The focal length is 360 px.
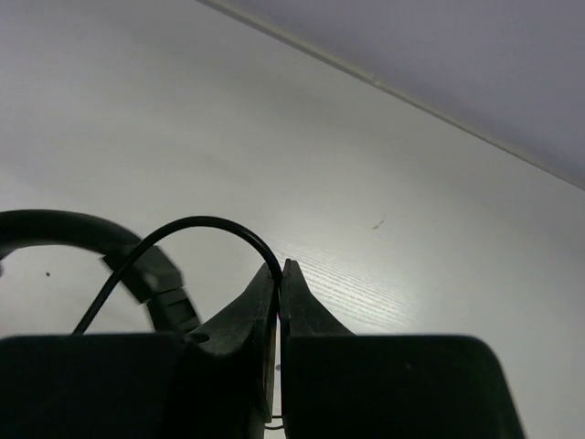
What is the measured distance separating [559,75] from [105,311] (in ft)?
1.85

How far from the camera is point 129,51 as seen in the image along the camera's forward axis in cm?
45.9

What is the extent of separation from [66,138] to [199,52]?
7.82 inches

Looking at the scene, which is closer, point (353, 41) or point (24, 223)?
point (24, 223)

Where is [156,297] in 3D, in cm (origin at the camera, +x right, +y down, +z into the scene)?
(-5.6, 3.1, 14.7)

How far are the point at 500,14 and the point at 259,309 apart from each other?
0.43 m

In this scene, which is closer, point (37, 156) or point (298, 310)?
point (298, 310)

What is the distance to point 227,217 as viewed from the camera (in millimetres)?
424

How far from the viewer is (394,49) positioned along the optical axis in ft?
1.55

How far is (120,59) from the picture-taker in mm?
454

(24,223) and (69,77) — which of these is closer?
(24,223)

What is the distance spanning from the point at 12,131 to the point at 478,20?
538mm

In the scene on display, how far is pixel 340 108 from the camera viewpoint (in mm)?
490

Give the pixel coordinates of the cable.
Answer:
[196,222]

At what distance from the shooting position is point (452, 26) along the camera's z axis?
0.41m

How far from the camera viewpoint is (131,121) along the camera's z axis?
43.5 cm

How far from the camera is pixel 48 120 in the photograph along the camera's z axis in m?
0.42

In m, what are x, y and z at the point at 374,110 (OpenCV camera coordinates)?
(0.110, -0.155, 0.498)
